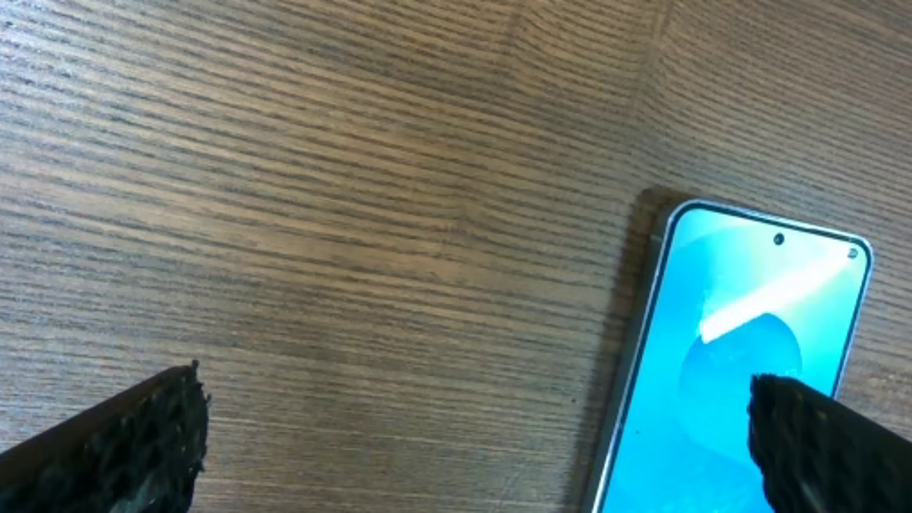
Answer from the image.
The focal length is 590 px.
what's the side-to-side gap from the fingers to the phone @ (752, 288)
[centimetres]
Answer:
right by 7.3
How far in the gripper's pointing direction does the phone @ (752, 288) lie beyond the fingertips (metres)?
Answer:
0.061
